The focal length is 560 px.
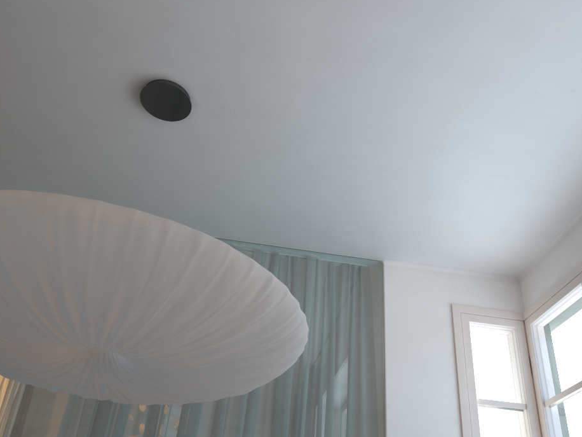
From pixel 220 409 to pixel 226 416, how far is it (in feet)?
0.16

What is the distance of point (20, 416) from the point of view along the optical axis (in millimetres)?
2868

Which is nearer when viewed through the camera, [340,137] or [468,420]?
[340,137]

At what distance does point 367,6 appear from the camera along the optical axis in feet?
7.38

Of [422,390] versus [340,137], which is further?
[422,390]

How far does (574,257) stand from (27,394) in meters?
3.12

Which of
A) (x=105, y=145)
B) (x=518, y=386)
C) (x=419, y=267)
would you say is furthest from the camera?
(x=518, y=386)

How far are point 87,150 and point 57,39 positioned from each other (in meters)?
0.70

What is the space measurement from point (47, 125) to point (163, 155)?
1.92 ft

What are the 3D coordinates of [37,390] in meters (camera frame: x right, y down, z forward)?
(-1.35, 0.92, 2.96)

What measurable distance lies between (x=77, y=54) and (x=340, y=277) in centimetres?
198

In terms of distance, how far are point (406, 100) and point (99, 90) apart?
4.71 ft

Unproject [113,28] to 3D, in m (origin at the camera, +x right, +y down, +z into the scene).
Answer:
(-0.74, -0.79, 2.42)

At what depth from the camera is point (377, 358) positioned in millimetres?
3333

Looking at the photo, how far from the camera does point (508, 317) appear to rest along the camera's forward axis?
3.61 meters

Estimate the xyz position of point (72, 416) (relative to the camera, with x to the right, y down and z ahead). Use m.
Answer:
(-1.15, 1.04, 2.90)

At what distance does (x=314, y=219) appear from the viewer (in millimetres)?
3413

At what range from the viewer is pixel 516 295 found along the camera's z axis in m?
3.74

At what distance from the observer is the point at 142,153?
305 centimetres

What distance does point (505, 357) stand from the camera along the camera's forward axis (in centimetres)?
2941

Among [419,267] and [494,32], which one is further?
[419,267]

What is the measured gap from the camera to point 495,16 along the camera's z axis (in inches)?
88.1

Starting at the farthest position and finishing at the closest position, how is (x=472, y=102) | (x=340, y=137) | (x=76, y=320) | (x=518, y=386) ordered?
(x=518, y=386)
(x=340, y=137)
(x=472, y=102)
(x=76, y=320)
